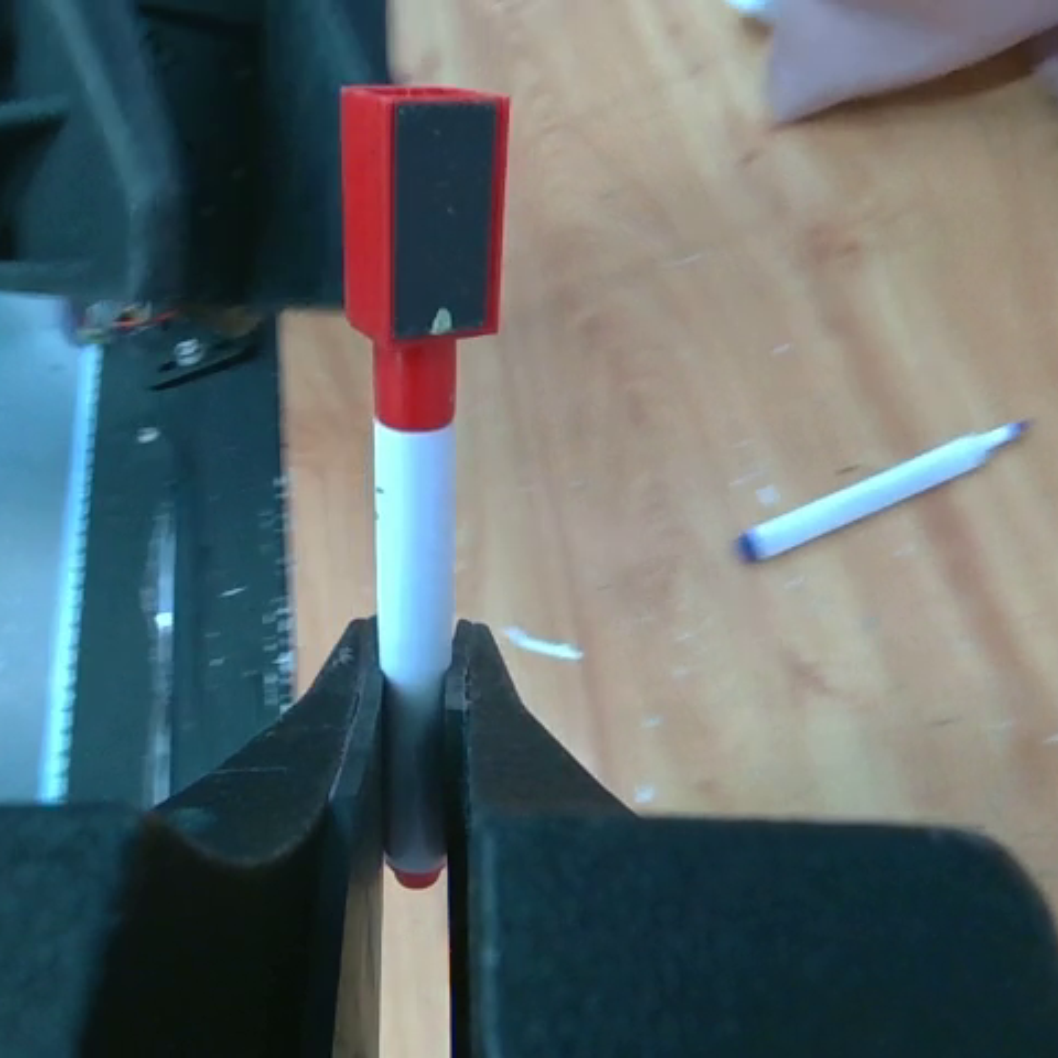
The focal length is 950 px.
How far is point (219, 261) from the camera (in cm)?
17.6
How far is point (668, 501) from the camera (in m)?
0.387
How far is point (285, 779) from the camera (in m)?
0.084
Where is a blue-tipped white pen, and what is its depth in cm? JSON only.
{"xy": [951, 461], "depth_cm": 34.4}
